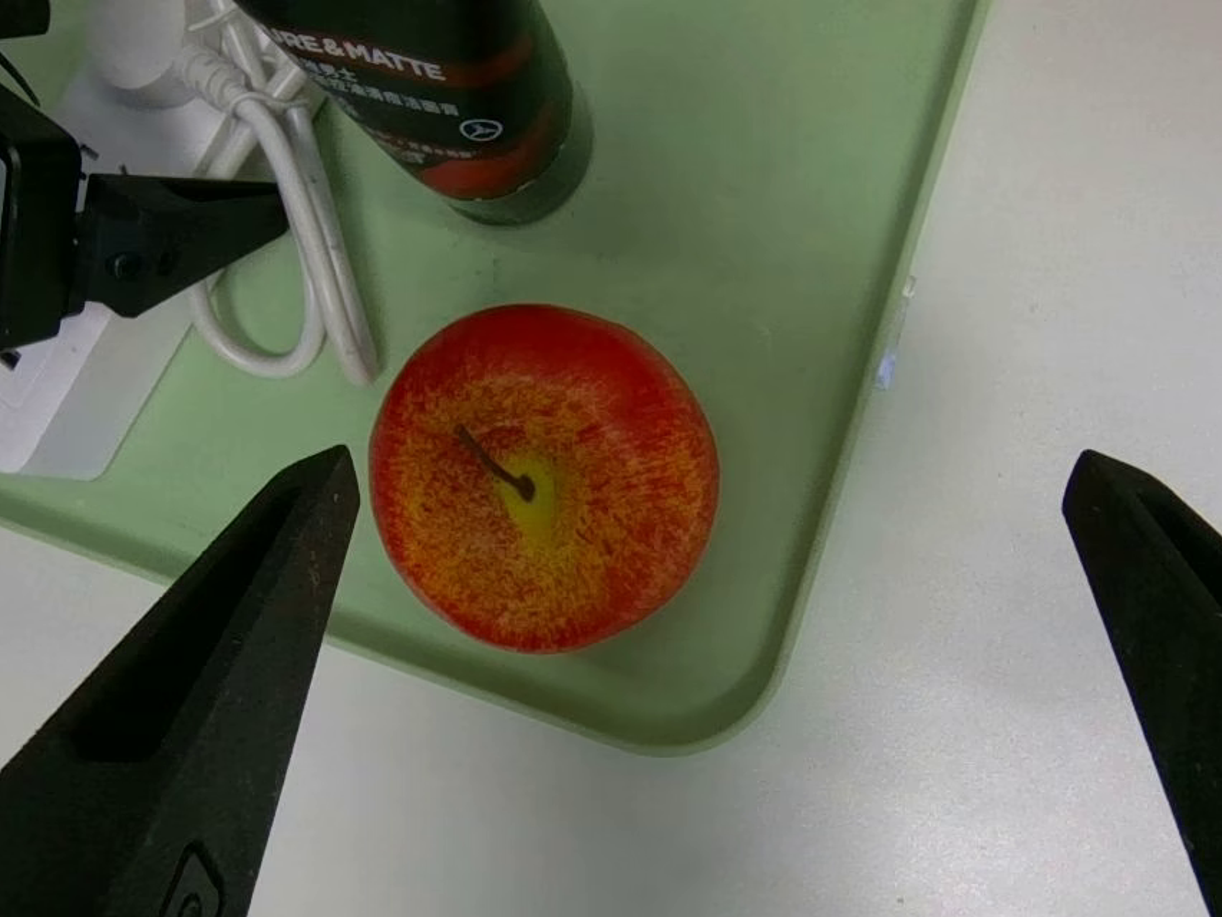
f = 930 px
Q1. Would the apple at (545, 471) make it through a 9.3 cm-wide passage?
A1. Yes.

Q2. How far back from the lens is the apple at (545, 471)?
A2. ~19.6 cm.

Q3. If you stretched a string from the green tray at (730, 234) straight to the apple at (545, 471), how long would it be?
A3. ~9.6 cm.

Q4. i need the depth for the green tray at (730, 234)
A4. ~24.9 cm.

